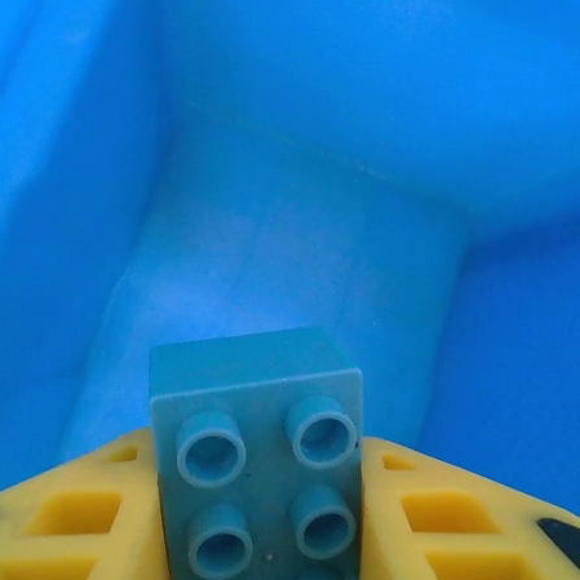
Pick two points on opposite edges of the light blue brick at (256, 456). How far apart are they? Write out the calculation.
Physical size ≈ 3.1 cm
Endpoints: (156, 456), (361, 456)
Size in pixels = 361 - 156 = 205 px
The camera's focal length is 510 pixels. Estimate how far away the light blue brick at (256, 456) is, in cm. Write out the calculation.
Distance = focal length * physical size / size in pixels = 510 * 3.1 / 205 = 7.7 cm
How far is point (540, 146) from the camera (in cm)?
14.9
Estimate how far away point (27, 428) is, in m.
0.136
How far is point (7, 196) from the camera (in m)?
0.082
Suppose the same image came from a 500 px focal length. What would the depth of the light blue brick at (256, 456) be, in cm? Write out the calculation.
Distance = focal length * physical size / size in pixels = 500 * 3.1 / 205 = 7.6 cm
